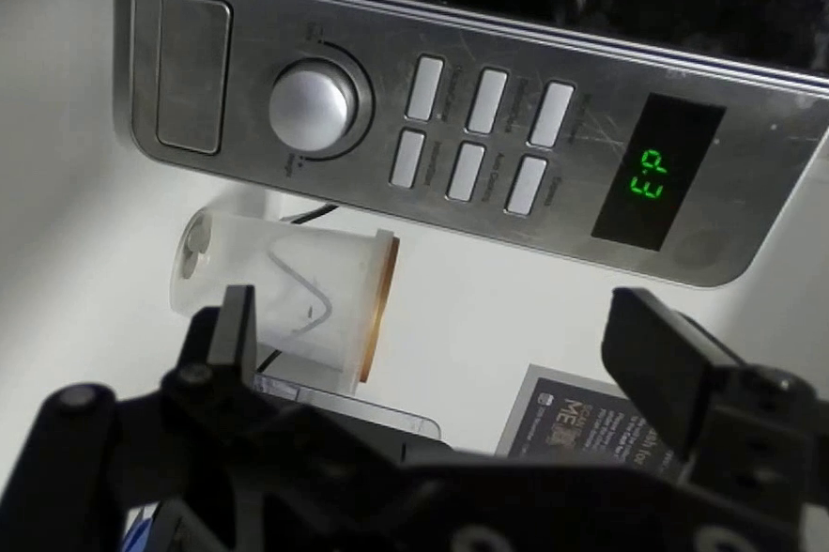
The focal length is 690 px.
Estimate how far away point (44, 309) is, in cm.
27.0
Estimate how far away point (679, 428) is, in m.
0.130
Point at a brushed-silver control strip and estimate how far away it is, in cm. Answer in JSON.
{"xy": [366, 174], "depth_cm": 24.9}
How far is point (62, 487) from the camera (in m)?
0.089
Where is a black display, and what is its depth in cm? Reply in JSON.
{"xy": [658, 172], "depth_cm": 22.6}
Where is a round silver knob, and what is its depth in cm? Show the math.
Pixel: (314, 106)
Endpoints: (292, 149), (331, 63)
Apparent size = sqrt((331 - 292)**2 + (149 - 63)**2) = 94 px
Actual size ~ 3.2 cm
Depth = focal length * actual size / apparent size = 690 * 3.2 / 94 = 23.5 cm
